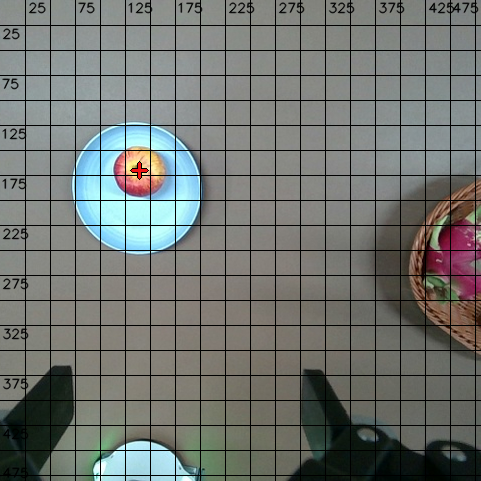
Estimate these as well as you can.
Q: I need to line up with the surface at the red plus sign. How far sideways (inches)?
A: Left 3.6 in
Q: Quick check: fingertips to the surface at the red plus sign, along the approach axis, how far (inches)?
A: 15.4 in
